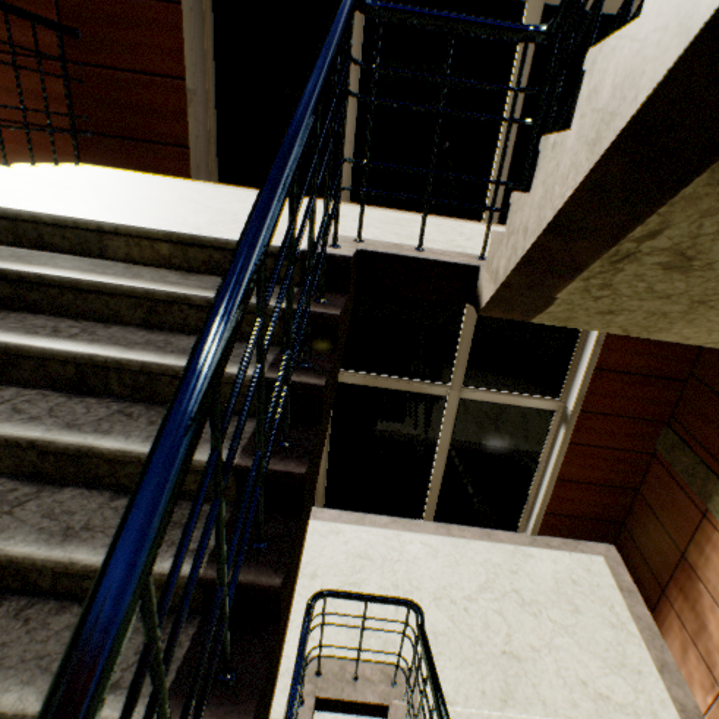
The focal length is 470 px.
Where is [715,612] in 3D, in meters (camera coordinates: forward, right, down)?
(3.67, 3.07, 2.19)

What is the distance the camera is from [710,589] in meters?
3.76

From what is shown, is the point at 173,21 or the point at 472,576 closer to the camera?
the point at 173,21

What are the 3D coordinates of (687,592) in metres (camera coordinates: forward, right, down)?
(4.04, 3.09, 2.19)

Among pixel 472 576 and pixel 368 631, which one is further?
pixel 472 576

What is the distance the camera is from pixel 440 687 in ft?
7.61

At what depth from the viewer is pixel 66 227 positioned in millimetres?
2204

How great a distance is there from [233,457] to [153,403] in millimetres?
911

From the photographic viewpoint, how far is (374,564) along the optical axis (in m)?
4.91

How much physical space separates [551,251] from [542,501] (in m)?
4.62

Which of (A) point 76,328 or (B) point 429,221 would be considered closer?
(A) point 76,328

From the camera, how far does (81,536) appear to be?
4.61ft

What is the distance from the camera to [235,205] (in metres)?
3.18

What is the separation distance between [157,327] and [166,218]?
67cm

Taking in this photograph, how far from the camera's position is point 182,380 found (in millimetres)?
792

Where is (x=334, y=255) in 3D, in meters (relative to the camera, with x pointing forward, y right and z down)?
(2.09, -0.10, -0.44)

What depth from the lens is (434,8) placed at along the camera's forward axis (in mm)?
3876

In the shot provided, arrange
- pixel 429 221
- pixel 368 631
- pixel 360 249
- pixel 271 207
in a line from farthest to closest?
pixel 368 631
pixel 429 221
pixel 360 249
pixel 271 207

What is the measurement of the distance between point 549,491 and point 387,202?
3.65m

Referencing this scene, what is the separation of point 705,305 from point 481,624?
3836 mm

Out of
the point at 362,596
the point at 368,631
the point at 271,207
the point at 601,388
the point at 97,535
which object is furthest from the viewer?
the point at 601,388

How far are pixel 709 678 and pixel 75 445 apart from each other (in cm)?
503

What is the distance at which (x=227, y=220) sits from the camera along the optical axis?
8.48 ft
